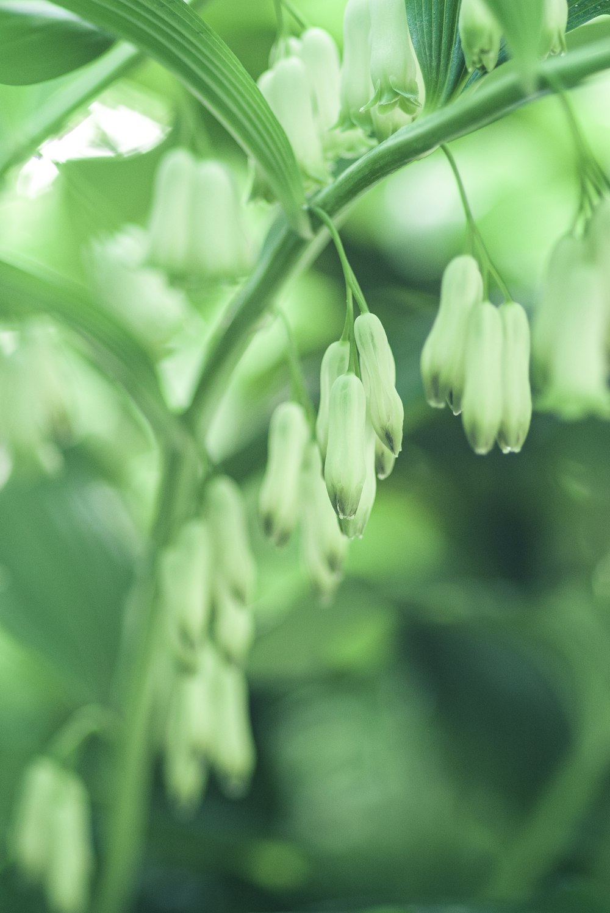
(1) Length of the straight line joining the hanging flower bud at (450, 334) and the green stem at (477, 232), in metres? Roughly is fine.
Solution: approximately 0.01 m
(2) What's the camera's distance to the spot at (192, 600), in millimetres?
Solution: approximately 176 mm
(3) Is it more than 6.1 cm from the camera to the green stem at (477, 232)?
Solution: yep
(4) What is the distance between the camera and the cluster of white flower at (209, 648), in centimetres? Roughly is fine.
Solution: approximately 20 cm
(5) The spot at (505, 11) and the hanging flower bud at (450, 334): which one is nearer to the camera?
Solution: the spot at (505, 11)
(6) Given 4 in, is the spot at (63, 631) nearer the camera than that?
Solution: nope
